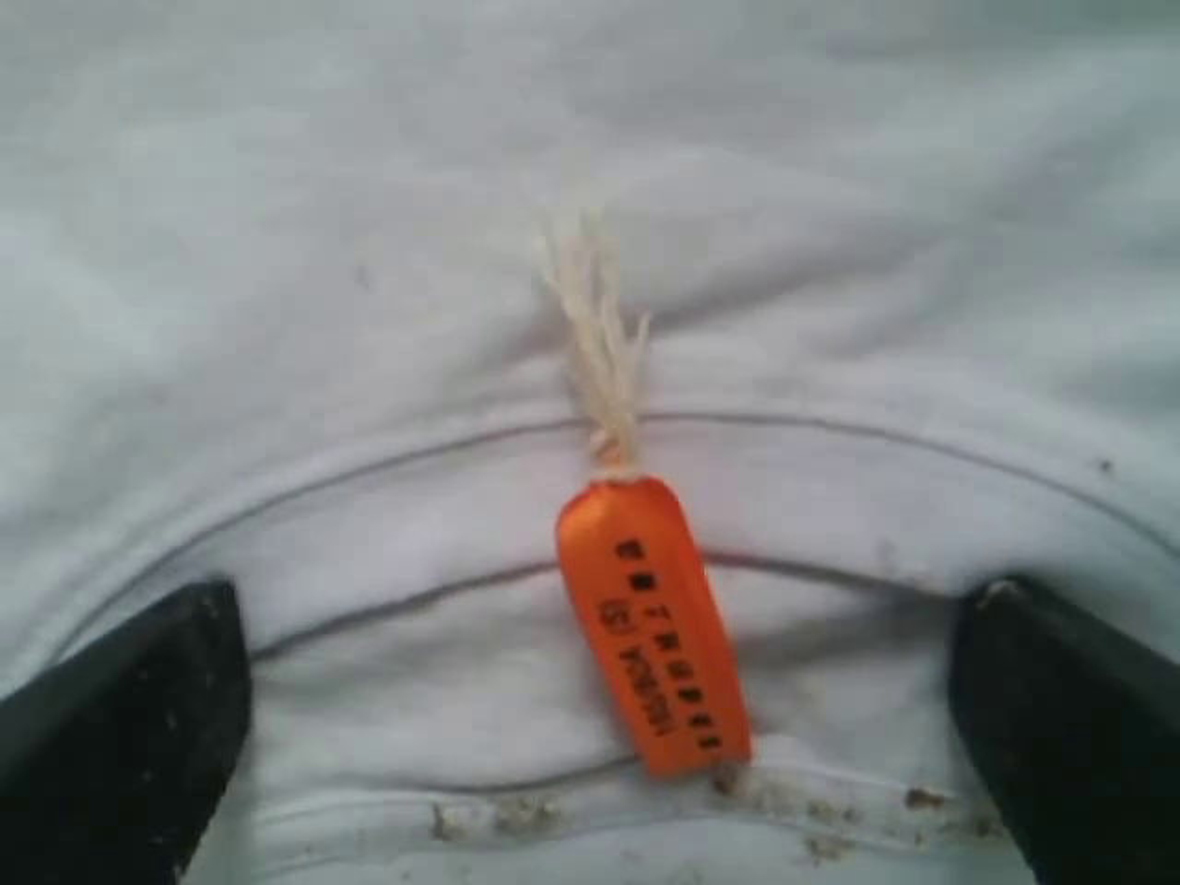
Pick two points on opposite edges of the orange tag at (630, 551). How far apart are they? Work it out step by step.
Real span ≈ 7.0 cm
Edges: (548, 233), (689, 775)
Apparent span = √((689 - 548)² + (775 - 233)²) = 560 px
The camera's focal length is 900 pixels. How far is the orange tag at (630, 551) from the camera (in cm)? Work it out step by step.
Depth = focal length · real span / apparent span = 900 · 7.0 / 560 = 11.2 cm
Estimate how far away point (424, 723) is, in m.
0.120
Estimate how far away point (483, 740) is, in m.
0.119
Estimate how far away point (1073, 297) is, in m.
0.109
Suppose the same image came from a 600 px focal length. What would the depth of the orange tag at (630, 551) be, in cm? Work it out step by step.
Depth = focal length · real span / apparent span = 600 · 7.0 / 560 = 7.5 cm
